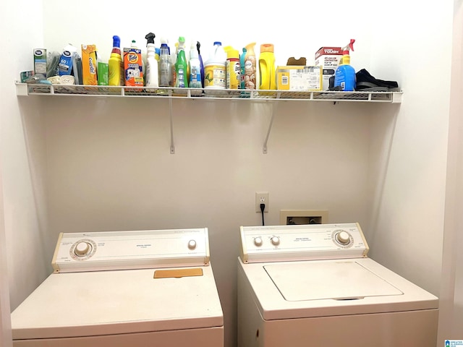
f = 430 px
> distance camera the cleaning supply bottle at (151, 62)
Approximately 2.12 meters
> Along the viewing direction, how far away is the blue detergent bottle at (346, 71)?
Approximately 2.20 meters
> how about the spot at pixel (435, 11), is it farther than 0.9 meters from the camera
Yes
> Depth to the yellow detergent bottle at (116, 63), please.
Approximately 2.12 meters
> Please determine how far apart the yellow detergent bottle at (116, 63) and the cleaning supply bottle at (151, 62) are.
Approximately 0.18 meters
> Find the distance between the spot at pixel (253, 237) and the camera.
Approximately 2.28 meters
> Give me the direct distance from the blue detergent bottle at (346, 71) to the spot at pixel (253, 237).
Approximately 0.99 meters
